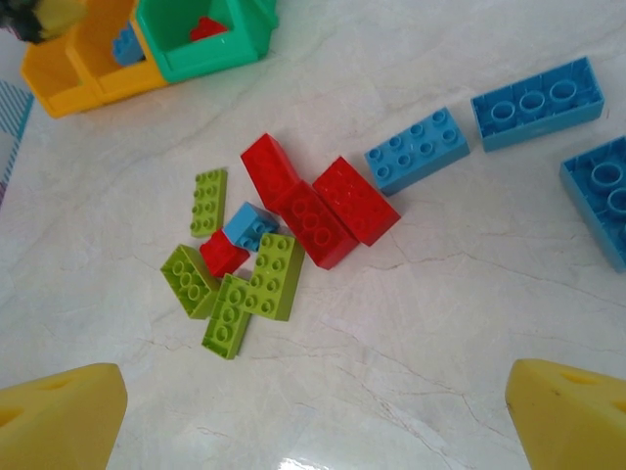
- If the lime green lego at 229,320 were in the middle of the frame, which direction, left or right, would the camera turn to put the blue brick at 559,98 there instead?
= right
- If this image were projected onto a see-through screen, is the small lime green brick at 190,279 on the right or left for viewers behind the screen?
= right
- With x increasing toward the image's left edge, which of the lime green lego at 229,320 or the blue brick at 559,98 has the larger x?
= the lime green lego
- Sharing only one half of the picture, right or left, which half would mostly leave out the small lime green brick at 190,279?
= right
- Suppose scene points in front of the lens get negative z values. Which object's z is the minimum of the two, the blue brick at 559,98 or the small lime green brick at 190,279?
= the small lime green brick
